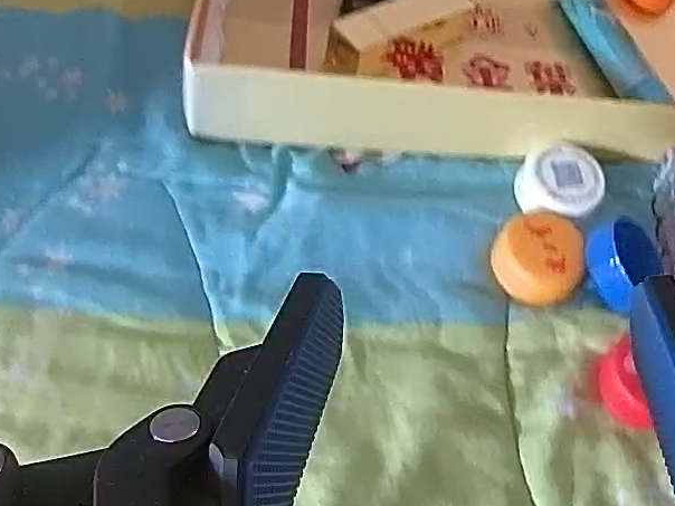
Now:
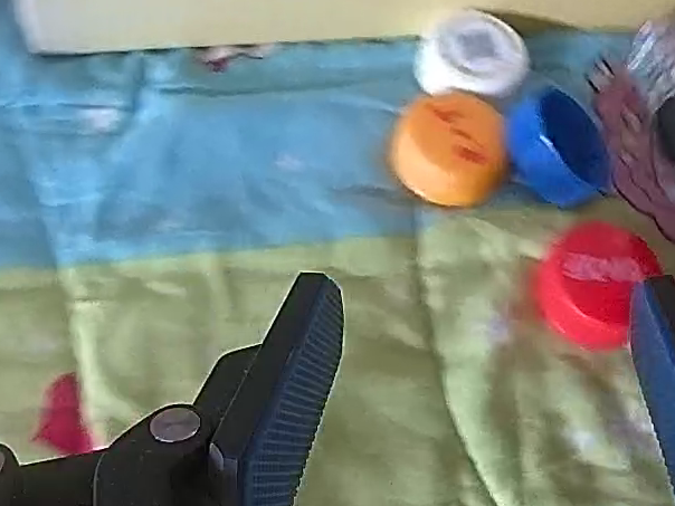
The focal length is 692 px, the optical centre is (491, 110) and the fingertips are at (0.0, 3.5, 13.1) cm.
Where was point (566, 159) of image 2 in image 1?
[630, 275]
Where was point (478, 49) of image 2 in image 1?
[567, 178]
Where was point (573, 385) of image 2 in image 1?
[619, 454]
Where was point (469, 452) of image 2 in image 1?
[533, 498]
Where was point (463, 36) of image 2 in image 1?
[555, 165]
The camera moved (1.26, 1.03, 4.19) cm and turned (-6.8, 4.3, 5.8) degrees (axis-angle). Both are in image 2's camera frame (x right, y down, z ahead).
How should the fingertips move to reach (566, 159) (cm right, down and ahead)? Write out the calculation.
In image 1: (630, 275)
Lens distortion: too large to triangulate
Estimated depth ≈ 17.7 cm
Right of the camera = (x - centre x) · depth / focal length = (566 - 491) · 17.7 / 692 = 1.9 cm
Down from the camera = (y - centre y) · depth / focal length = (159 - 110) · 17.7 / 692 = 1.3 cm
Offset = (right, down, depth) - fingertips = (1.9, 1.3, 17.7) - (0.0, 3.5, 13.1) = (1.9, -2.2, 4.6) cm
Would closing now pinch that exact spot? no
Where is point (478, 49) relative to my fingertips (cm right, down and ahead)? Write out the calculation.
In image 1: (567, 178)
Lens distortion: small
Corrected for the turn = (567, 178) rotated by (6.8, -4.3, -5.8) degrees = (517, 90)
Shift in y = 90 - 49 = 41 px
Pixels from centre = 90 - 110 = -20 px
Depth = (focal length · move down - pixels from centre · move ahead) / shift = (692 · 1.03 - (-20) · 4.19) / 41 = (712.76 - (-83.8)) / 41 = 796.56 / 41 = 19.4 cm
Right of the camera = (x - centre x) · depth / focal length = (478 - 491) · 19.4 / 692 = -0.4 cm
Down from the camera = (y - centre y) · depth / focal length = (49 - 110) · 19.4 / 692 = -1.7 cm
Offset = (right, down, depth) - fingertips = (-0.4, -1.7, 19.4) - (0.0, 3.5, 13.1) = (-0.4, -5.2, 6.3) cm
Would closing now pinch that exact spot? no
